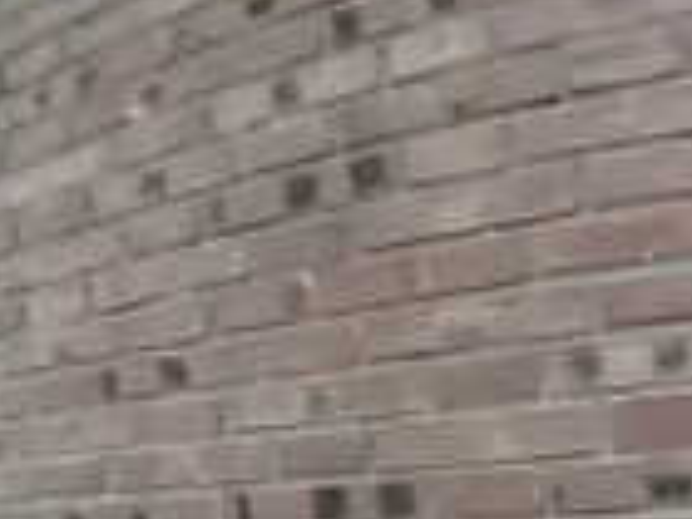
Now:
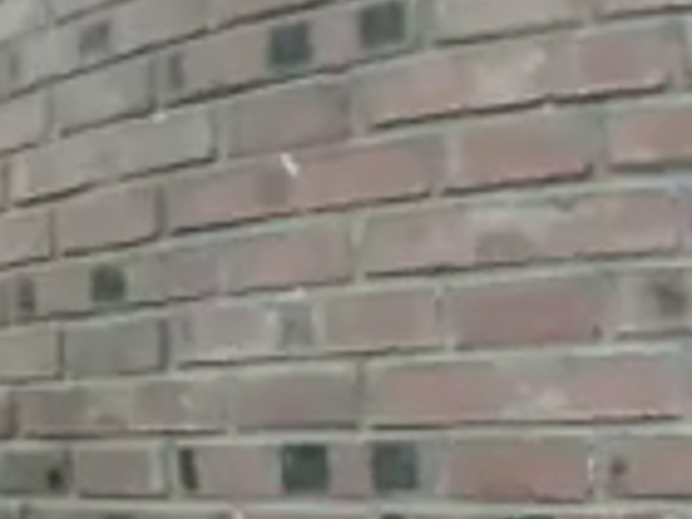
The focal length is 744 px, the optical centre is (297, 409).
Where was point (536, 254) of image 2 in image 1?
[488, 339]
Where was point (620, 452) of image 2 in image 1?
[559, 480]
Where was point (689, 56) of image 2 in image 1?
[592, 186]
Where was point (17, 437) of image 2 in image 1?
[105, 492]
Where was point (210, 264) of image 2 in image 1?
[250, 356]
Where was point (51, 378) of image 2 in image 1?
[132, 445]
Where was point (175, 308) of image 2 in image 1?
[226, 390]
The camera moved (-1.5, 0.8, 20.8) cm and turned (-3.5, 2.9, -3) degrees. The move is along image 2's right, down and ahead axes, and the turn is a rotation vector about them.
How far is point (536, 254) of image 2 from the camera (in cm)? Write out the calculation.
Match in image 1: (488, 339)
Lens distortion: too large to triangulate
Depth by eye ≈ 51.5 cm
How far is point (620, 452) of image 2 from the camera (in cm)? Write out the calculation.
Match in image 1: (559, 480)
Lens distortion: too large to triangulate
Depth by eye ≈ 50.4 cm
